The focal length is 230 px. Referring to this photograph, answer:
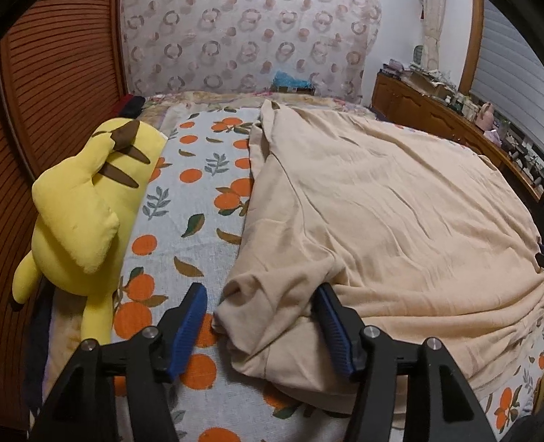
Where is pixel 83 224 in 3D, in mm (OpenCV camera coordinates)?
(-253, 2, 227)

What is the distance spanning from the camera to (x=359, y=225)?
0.519 feet

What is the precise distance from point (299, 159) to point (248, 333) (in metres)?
0.160

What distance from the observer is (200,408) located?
0.249 feet

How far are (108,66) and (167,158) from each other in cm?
95.1

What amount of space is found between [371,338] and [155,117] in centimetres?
102.0

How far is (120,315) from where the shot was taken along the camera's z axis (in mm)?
100

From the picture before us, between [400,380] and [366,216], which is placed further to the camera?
[366,216]

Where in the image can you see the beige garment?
[392,213]

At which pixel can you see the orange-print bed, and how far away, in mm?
[205, 220], 153 mm

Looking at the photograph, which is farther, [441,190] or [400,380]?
[441,190]

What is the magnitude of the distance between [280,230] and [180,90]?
2.027 meters

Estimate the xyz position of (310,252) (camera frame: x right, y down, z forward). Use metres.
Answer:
(0.021, 0.017, 0.119)

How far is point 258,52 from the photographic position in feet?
4.951

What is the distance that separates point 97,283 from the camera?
271 mm

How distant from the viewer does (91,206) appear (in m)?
0.249

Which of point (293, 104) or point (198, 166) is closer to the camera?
point (198, 166)

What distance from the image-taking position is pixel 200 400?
7.9 cm

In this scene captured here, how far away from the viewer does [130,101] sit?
822 mm
